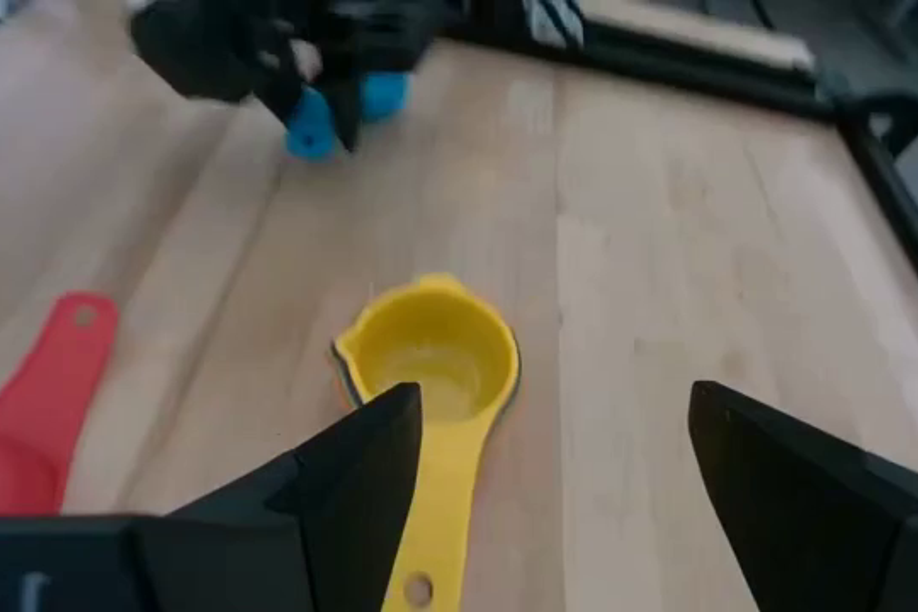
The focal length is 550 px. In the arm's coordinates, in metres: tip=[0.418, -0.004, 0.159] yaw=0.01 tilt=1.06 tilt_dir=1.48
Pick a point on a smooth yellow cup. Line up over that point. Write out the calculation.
Smooth yellow cup: at (427, 337)
Where the gripper would land: (471, 559)
Error right in the picture ≈ -0.024 m
Error up in the picture ≈ 0.101 m
Picture right, in the arm's axes = (cos(yaw), sin(yaw)) = (cos(0.01), sin(0.01)) = (1.000, 0.010)
Picture up, in the arm's axes = (-sin(yaw), cos(yaw)) = (-0.010, 1.000)
Move = error right × picture right + error up × picture up = -0.024 × (1.000, 0.010) + 0.101 × (-0.010, 1.000) = (-0.025, 0.101) m
Target = tip + move = (0.418, -0.004) + (-0.025, 0.101) = (0.393, 0.097) m
Distance to move = √((-0.025)² + 0.101²) = 0.104 m
Lined up already (within 0.02 m)? 0.104 ≥ 0.02, so no
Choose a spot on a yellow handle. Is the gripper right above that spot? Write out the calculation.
Yellow handle: at (427, 568)
Where the gripper would land: (471, 559)
Error right in the picture ≈ -0.015 m
Error up in the picture ≈ -0.004 m
Picture right, in the arm's axes = (cos(yaw), sin(yaw)) = (cos(0.01), sin(0.01)) = (1.000, 0.010)
Picture up, in the arm's axes = (-sin(yaw), cos(yaw)) = (-0.010, 1.000)
Move = error right × picture right + error up × picture up = -0.015 × (1.000, 0.010) + (-0.004) × (-0.010, 1.000) = (-0.015, -0.004) m
Target = tip + move = (0.418, -0.004) + (-0.015, -0.004) = (0.403, -0.008) m
Distance to move = √((-0.015)² + (-0.004)²) = 0.016 m
Lined up (within 0.02 m)? 0.016 < 0.02, so yes
